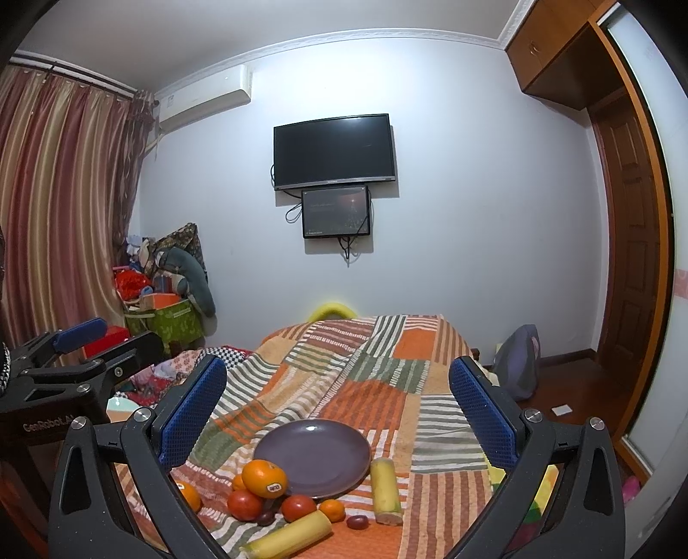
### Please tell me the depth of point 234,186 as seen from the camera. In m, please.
1.62 m

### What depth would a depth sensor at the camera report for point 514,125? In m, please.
1.25 m

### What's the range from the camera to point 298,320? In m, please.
1.70 m

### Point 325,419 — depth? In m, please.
0.46 m

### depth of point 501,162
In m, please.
1.32 m

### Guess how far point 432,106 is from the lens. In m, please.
1.33 m

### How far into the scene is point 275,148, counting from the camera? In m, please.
1.47 m

